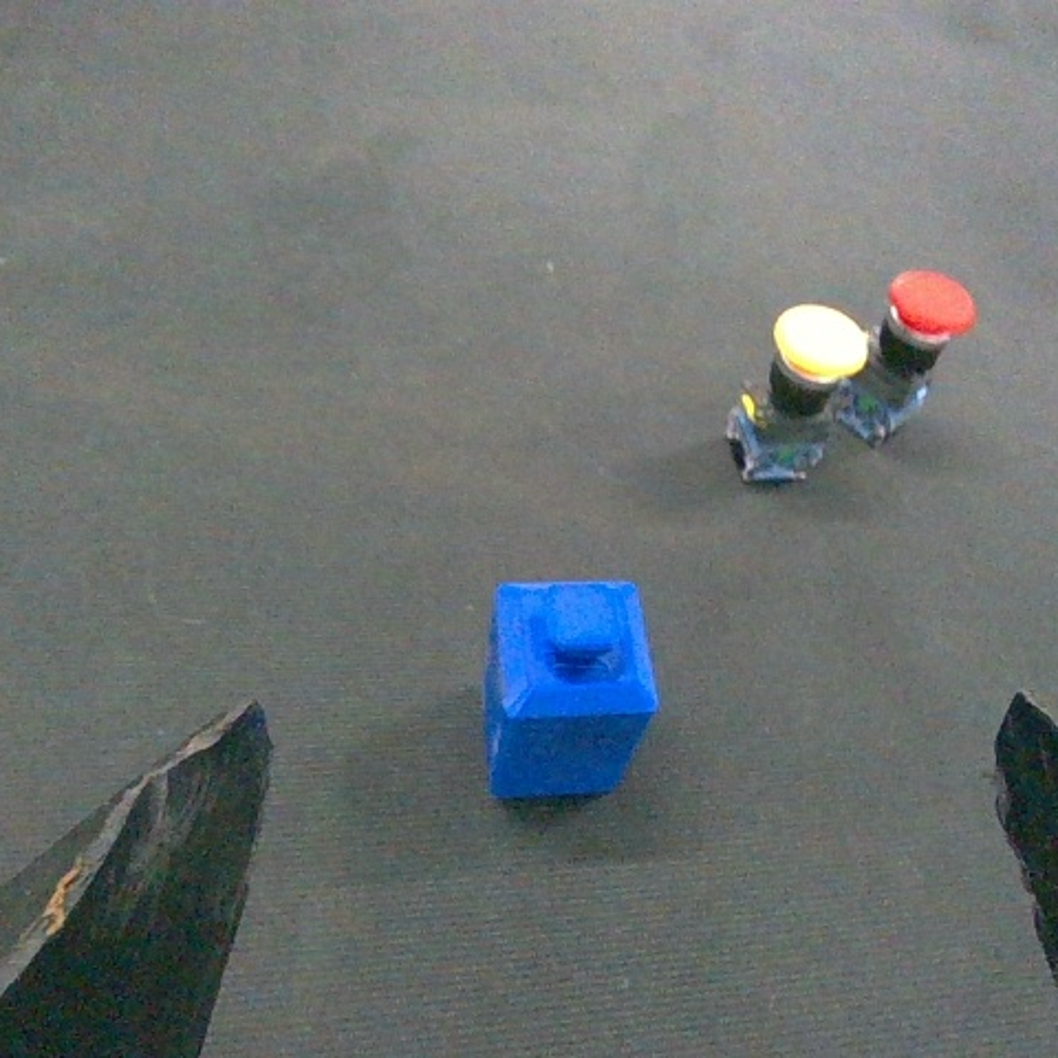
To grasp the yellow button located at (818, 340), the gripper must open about 3.8 cm.
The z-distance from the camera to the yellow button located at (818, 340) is 37.0 cm.
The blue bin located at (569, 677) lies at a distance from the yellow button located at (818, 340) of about 19.5 cm.
